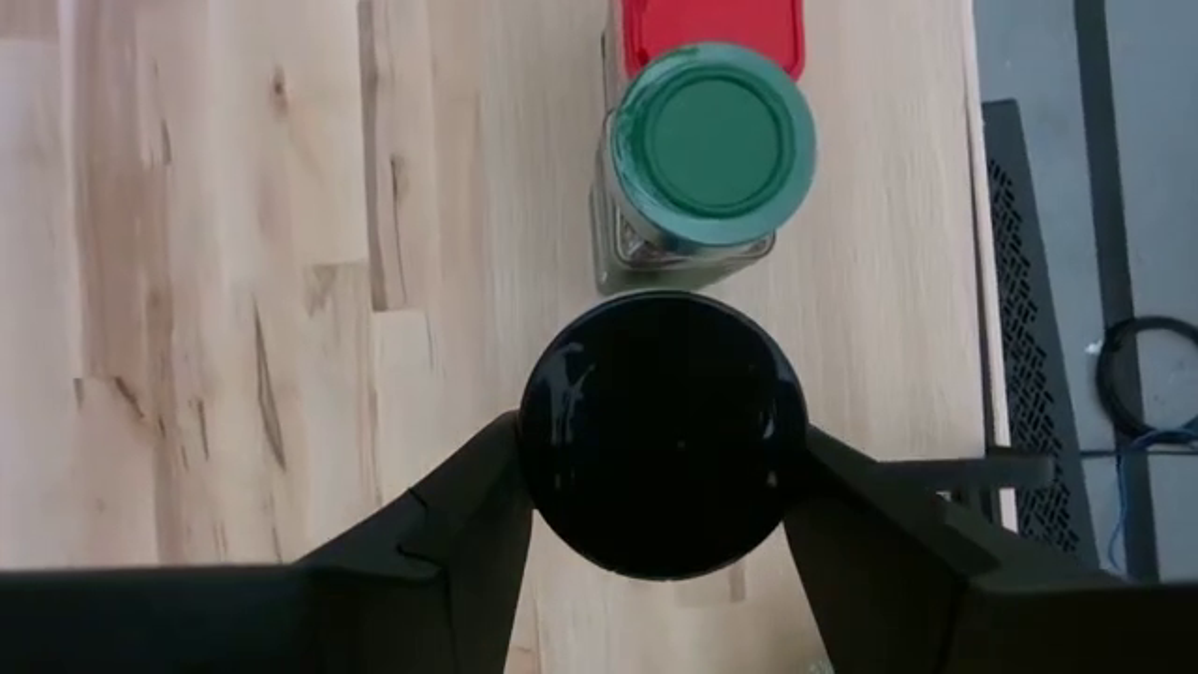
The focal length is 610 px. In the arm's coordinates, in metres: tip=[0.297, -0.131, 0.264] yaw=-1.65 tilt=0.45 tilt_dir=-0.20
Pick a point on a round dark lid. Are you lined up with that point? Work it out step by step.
Round dark lid: at (661, 435)
Spot straight below the gripper: (659, 446)
Gap right in the image ≈ -0.002 m
Gap up in the image ≈ 0.004 m
Image right, in the arm's axes = (cos(yaw), sin(yaw)) = (cos(-1.65), sin(-1.65)) = (-0.079, -0.997)
Image up, in the arm's axes = (-sin(yaw), cos(yaw)) = (0.997, -0.079)
Move = gap right * image right + gap up * image up = -0.002 * (-0.079, -0.997) + 0.004 * (0.997, -0.079) = (0.004, 0.002) m
New position = tip + move = (0.297, -0.131) + (0.004, 0.002) = (0.301, -0.129) m
Distance to move = sqrt(0.004^2 + 0.002^2) = 0.004 m
Lined up (within 0.02 m)? 0.004 < 0.02, so yes
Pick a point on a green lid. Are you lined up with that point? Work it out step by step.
Green lid: at (714, 139)
Spot straight below the gripper: (659, 446)
Gap right in the image ≈ 0.015 m
Gap up in the image ≈ 0.064 m
Image right, in the arm's axes = (cos(yaw), sin(yaw)) = (cos(-1.65), sin(-1.65)) = (-0.079, -0.997)
Image up, in the arm's axes = (-sin(yaw), cos(yaw)) = (0.997, -0.079)
Move = gap right * image right + gap up * image up = 0.015 * (-0.079, -0.997) + 0.064 * (0.997, -0.079) = (0.063, -0.020) m
New position = tip + move = (0.297, -0.131) + (0.063, -0.020) = (0.360, -0.151) m
Distance to move = sqrt(0.063^2 + (-0.020)^2) = 0.066 m
Lined up (within 0.02 m)? 0.066 >= 0.02, so no
